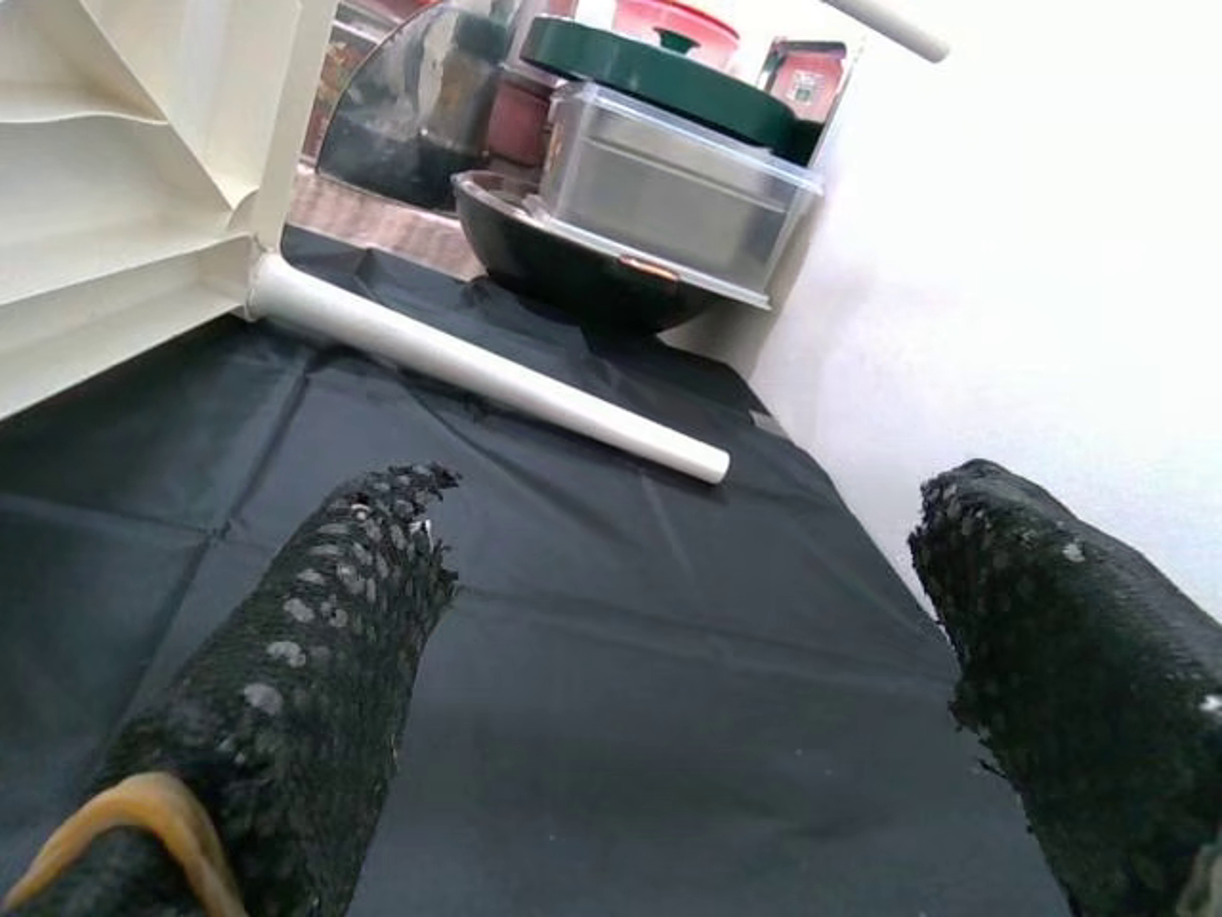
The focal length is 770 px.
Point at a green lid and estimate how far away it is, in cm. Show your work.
Position in the image: (566, 48)
Edge pixels: (529, 33), (790, 125)
Apparent size = sqrt((790 - 529)**2 + (125 - 33)**2) = 277 px
Physical size ~ 30.4 cm
Depth = focal length * physical size / apparent size = 770 * 30.4 / 277 = 84.5 cm
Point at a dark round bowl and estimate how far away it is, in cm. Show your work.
Position in the image: (621, 295)
Edge pixels: (457, 200), (673, 326)
Apparent size = sqrt((673 - 457)**2 + (326 - 200)**2) = 250 px
Physical size ~ 29.1 cm
Depth = focal length * physical size / apparent size = 770 * 29.1 / 250 = 89.6 cm
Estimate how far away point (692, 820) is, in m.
0.285
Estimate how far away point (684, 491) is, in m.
0.553
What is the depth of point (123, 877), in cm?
5.6
